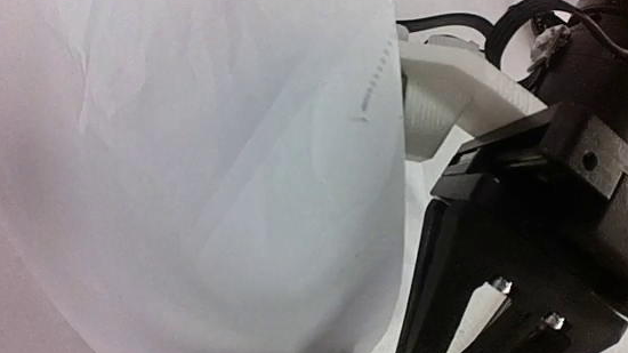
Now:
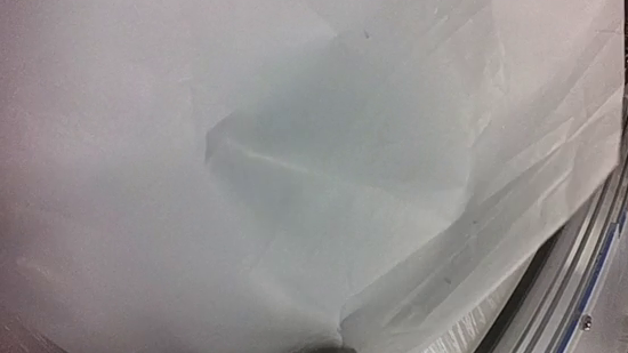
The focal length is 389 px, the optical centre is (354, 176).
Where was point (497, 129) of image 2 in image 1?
hidden
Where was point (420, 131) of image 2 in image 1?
[410, 213]
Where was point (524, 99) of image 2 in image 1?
hidden
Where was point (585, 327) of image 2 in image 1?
hidden
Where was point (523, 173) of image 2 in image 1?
hidden
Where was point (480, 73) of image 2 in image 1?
hidden
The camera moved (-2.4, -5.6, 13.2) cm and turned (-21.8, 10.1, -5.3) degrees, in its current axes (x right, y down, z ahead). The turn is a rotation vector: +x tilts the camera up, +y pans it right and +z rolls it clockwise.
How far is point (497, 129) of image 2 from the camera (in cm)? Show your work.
Same point in image 1: hidden, so can't triangulate
Depth by eye ≈ 13.1 cm
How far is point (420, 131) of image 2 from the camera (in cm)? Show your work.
Same point in image 1: (410, 213)
Lens distortion: small
With the camera's turn undone = (410, 213) rotated by (21.8, -10.1, 5.3) degrees = (344, 64)
Shift in x = 344 − 420 = -76 px
Pixels from centre = 344 − 354 = -10 px
Depth = (focal length × move right − pixels from centre × move ahead) ÷ shift = (389 × (-2.4) − (-10) × 13.2) ÷ (-76) = (-933.6 − (-132)) ÷ (-76) = -801.6 ÷ (-76) = 10.5 cm
